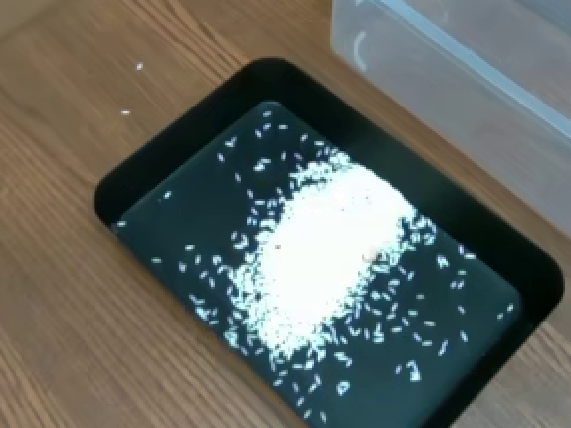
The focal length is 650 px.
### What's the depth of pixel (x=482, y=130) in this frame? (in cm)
46.7

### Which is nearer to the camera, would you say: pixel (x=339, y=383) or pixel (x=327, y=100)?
pixel (x=339, y=383)

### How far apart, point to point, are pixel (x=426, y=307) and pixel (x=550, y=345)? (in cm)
8.2

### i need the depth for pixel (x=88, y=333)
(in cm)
42.4

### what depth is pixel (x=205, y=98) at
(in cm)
47.3

